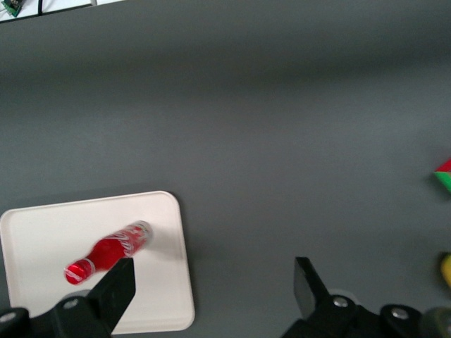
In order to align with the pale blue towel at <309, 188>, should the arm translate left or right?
I can't see the pale blue towel here.
